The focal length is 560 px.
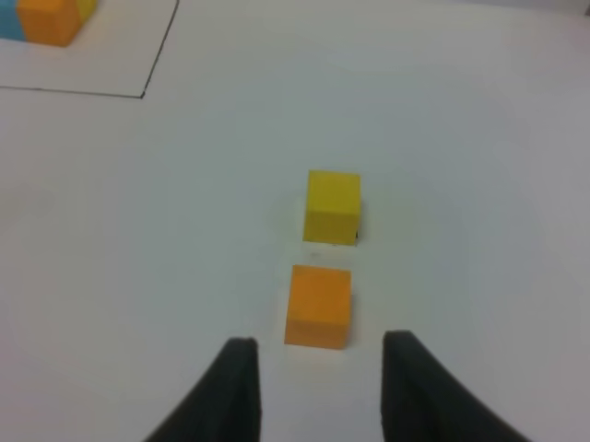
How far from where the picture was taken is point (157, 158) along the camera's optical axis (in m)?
0.473

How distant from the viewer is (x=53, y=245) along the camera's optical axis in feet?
1.348

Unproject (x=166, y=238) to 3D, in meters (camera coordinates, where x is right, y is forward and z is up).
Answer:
(-0.098, 0.422, -0.012)

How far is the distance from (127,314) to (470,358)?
23.2cm

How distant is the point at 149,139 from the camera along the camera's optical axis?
487mm

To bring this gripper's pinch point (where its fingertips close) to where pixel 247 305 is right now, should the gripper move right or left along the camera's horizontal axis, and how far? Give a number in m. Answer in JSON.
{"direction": "left", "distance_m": 0.037}

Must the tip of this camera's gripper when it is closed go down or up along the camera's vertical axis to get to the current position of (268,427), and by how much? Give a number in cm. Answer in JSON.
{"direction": "down", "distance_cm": 9.3}

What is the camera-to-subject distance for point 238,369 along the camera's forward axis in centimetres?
10.6

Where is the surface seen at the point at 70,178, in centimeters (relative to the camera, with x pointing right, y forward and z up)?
(-18.1, 45.3, 3.5)

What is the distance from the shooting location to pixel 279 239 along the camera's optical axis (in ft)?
1.405

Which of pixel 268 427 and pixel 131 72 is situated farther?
pixel 131 72

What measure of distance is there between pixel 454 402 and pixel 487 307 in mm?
337

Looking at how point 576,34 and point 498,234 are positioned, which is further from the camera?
point 576,34

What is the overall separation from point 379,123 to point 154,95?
0.210m

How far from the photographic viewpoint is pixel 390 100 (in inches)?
21.38

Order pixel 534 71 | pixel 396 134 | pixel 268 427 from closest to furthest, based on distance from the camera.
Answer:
pixel 268 427 < pixel 396 134 < pixel 534 71

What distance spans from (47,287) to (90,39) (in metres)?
0.294

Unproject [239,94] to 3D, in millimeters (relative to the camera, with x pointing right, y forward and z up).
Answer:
(-55, 533, 121)

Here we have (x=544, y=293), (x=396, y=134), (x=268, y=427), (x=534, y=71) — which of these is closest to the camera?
(x=268, y=427)

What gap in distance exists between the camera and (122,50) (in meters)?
0.562

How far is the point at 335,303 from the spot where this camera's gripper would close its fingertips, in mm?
235

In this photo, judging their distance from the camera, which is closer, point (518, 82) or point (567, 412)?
point (567, 412)

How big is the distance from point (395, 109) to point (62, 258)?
1.056 ft

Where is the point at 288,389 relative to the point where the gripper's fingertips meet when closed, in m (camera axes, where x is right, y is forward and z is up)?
(-0.008, 0.234, -0.075)

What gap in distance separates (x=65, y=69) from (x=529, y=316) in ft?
1.505

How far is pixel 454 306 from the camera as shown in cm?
40.2

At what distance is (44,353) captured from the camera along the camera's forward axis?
359mm
